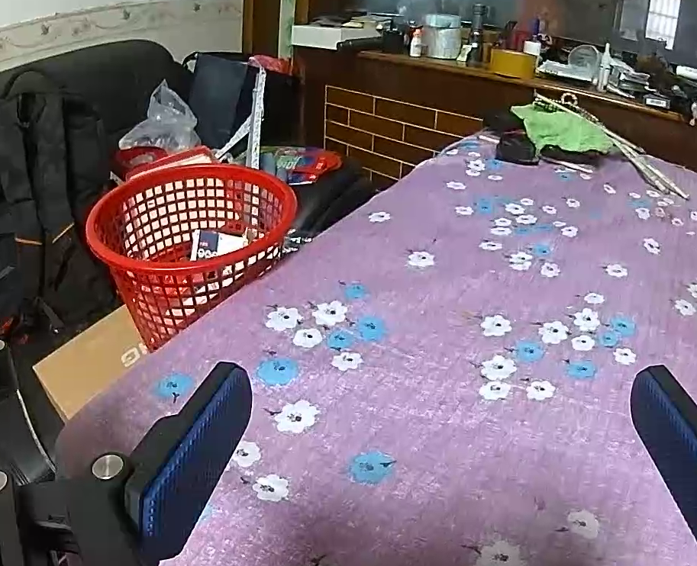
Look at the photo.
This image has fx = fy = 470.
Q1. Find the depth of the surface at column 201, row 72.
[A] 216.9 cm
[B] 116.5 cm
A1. B

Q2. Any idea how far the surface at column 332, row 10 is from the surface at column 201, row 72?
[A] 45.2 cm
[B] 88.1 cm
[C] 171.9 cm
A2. A

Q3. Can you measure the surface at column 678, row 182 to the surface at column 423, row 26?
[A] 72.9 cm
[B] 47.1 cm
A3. A

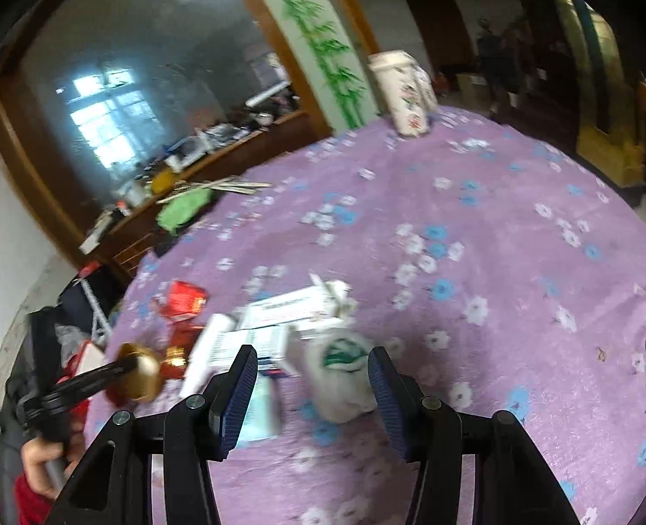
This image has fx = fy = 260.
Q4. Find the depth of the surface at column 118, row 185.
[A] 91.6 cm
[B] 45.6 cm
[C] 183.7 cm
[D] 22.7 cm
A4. A

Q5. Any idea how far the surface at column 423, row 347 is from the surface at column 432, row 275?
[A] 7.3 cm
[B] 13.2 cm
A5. A

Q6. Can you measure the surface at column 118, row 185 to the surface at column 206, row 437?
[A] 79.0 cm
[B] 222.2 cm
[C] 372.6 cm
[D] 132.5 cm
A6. D

